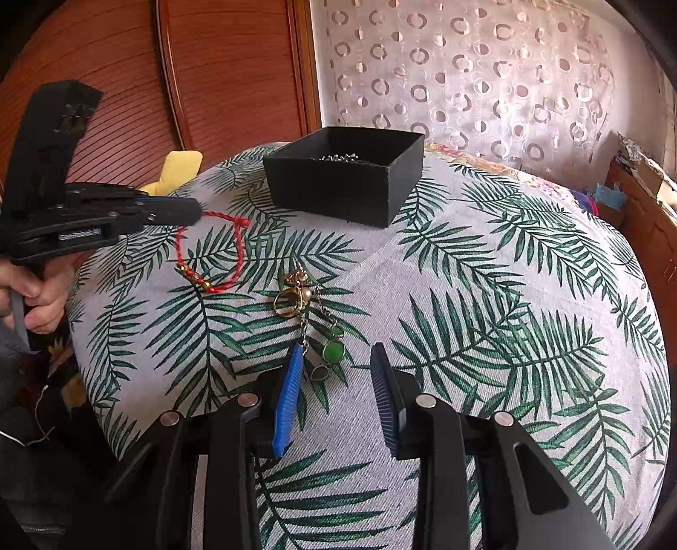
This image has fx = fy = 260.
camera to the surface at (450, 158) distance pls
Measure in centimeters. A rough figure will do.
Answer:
113 centimeters
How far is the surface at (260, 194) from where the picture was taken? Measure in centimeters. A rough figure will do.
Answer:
30 centimeters
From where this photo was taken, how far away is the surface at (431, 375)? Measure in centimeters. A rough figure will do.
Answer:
12 centimeters
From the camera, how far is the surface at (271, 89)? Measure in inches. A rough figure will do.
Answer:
38 inches
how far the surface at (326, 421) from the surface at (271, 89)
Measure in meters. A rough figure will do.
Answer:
1.32 meters
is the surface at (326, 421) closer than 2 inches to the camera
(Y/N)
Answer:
N
